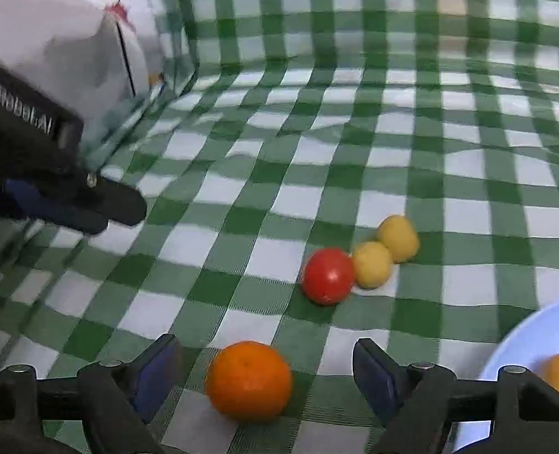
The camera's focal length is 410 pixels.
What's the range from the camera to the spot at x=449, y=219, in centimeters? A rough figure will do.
about 27 cm
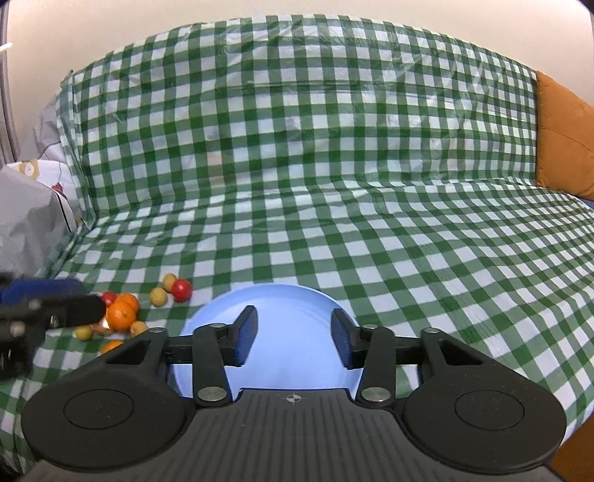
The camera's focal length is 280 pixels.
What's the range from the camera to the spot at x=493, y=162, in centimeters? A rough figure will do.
about 65 cm
